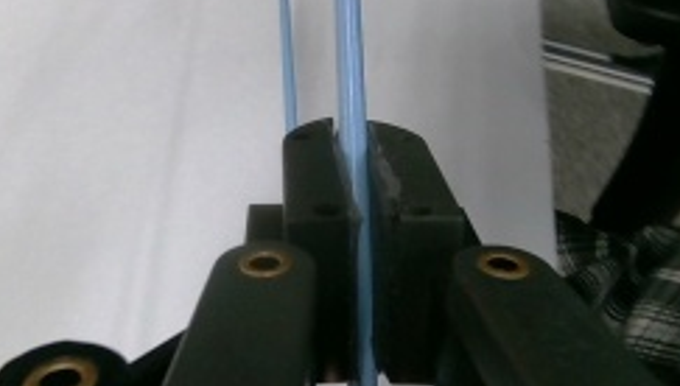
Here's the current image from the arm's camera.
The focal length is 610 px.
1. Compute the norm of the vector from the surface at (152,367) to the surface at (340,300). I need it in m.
0.031
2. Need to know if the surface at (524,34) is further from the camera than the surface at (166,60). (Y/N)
Y
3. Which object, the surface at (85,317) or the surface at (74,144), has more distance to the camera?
surface at (74,144)
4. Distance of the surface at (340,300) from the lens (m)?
0.091
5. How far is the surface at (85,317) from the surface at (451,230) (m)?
0.201
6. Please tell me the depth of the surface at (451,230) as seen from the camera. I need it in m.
0.088
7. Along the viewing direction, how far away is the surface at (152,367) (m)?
0.070
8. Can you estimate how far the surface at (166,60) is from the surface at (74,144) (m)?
0.070
